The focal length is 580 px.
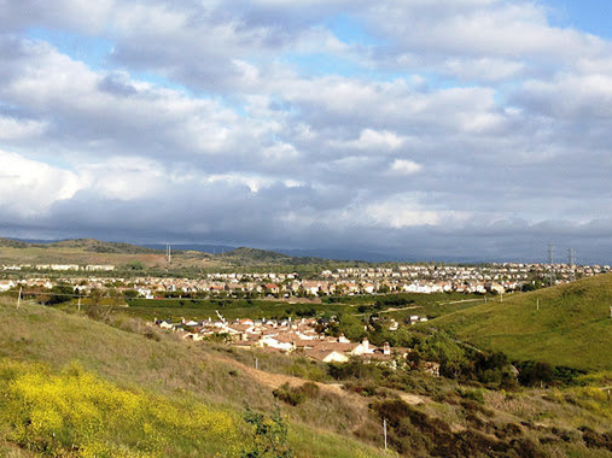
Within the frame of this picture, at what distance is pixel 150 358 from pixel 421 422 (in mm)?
17855

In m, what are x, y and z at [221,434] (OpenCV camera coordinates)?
(-3.19, 7.86, 22.41)

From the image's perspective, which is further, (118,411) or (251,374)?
(251,374)

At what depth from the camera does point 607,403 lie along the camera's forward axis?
51683mm

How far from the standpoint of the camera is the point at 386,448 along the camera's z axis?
30.6 meters

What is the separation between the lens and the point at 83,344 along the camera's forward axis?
37.4m

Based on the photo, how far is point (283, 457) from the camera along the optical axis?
1151 centimetres

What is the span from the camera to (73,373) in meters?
27.8

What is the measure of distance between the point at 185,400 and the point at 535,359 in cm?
6141

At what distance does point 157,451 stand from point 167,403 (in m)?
7.56

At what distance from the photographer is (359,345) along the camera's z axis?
76178mm

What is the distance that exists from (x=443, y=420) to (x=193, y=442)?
22.1 m

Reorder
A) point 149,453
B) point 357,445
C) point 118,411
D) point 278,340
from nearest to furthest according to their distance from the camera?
1. point 149,453
2. point 118,411
3. point 357,445
4. point 278,340

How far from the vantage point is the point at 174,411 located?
2361 centimetres

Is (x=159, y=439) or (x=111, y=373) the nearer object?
(x=159, y=439)

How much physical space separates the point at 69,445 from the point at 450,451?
21.9 m

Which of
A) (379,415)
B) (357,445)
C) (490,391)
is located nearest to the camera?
(357,445)

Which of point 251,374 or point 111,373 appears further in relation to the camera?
point 251,374

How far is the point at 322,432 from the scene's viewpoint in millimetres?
29685

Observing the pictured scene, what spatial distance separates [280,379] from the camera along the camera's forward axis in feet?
143

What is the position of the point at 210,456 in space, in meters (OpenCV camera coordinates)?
(-3.12, 7.53, 19.46)

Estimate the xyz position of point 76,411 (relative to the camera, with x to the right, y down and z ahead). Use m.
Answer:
(-7.62, 6.12, 19.89)

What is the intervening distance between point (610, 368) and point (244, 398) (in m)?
50.2
